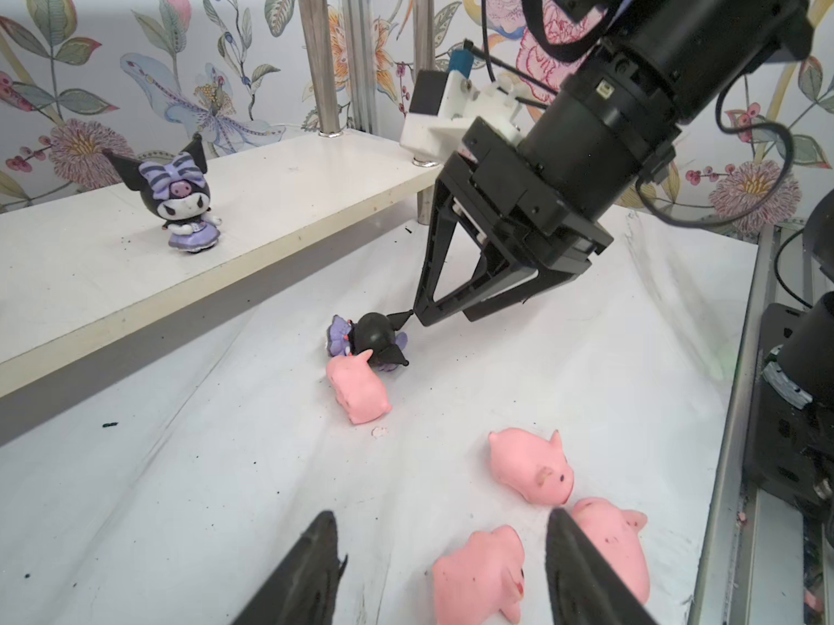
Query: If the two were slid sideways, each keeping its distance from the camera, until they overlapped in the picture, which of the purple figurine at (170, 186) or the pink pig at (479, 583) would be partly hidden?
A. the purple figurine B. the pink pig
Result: A.
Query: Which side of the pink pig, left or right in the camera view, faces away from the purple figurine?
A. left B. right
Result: B.
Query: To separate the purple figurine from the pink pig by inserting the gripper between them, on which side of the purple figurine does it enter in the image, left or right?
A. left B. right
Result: B.
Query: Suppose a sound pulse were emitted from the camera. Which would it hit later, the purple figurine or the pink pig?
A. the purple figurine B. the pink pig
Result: A.
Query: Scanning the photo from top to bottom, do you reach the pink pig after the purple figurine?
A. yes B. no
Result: A.
